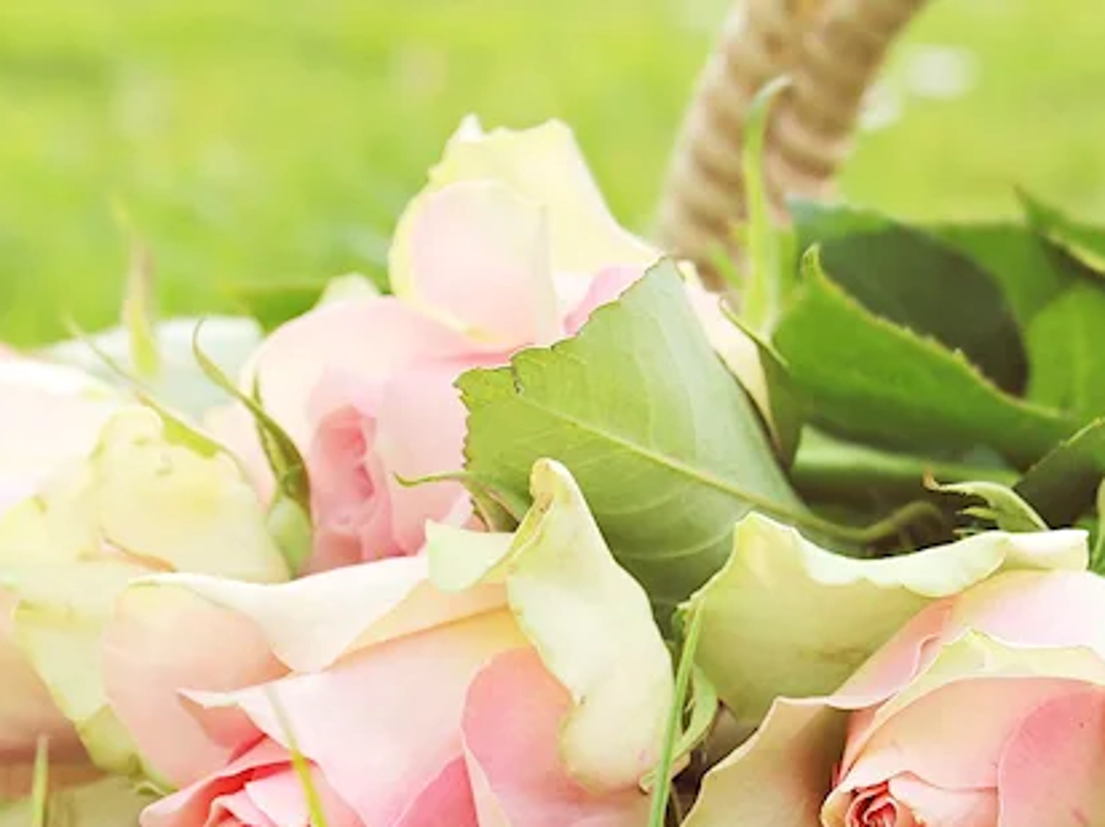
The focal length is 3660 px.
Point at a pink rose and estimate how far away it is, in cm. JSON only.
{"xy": [985, 769], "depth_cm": 42.7}
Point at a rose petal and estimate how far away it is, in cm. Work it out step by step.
Location: (833, 603)
Endpoints: (694, 646), (1079, 539)
Apparent span = sqrt((1079 - 694)^2 + (646 - 539)^2) = 400 px
Actual span: about 4.8 cm
Distance from the camera = focal length * actual span / apparent span = 3660 * 4.8 / 400 = 43.9 cm
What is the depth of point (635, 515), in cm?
46.2
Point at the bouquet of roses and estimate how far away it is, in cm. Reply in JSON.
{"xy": [729, 624], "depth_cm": 44.7}
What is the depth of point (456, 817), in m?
0.435
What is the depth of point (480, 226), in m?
0.479
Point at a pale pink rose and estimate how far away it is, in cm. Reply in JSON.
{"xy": [405, 796], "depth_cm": 43.4}
